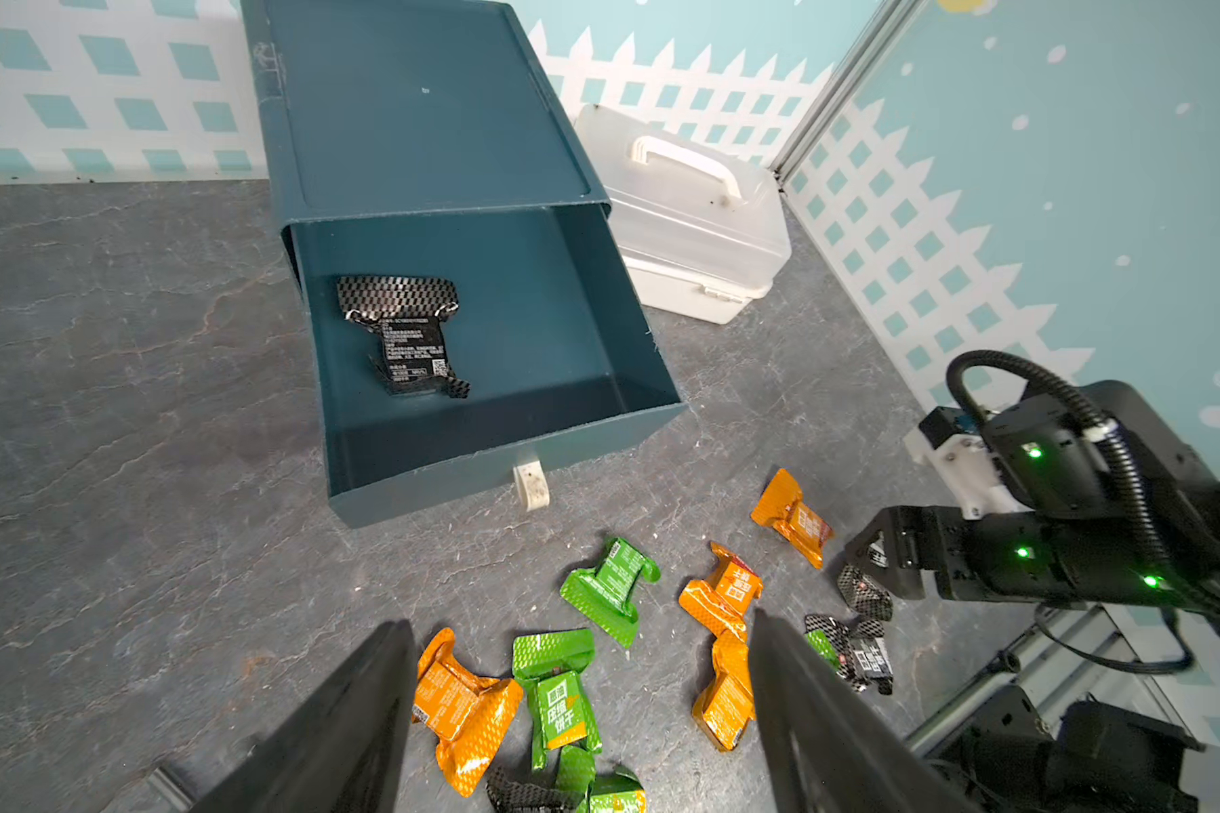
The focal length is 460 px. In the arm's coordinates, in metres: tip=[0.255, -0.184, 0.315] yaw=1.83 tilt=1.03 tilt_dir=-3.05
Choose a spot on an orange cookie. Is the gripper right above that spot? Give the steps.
Orange cookie: pixel (462, 702)
Going straight down, the gripper lands at: (469, 674)
Gap right in the picture ≈ -0.003 m
Gap up in the picture ≈ -0.017 m
Picture right, in the arm's axes = (cos(yaw), sin(yaw)) = (cos(1.83), sin(1.83)) = (-0.256, 0.967)
Picture up, in the arm's axes = (-sin(yaw), cos(yaw)) = (-0.967, -0.256)
Move = gap right * picture right + gap up * picture up = -0.003 * (-0.256, 0.967) + (-0.017) * (-0.967, -0.256) = (0.017, 0.001) m
Target = tip + move = (0.255, -0.184) + (0.017, 0.001) = (0.272, -0.183) m
Distance to move = sqrt(0.017^2 + 0.001^2) = 0.017 m
Lined up (within 0.02 m)? 0.017 < 0.02, so yes
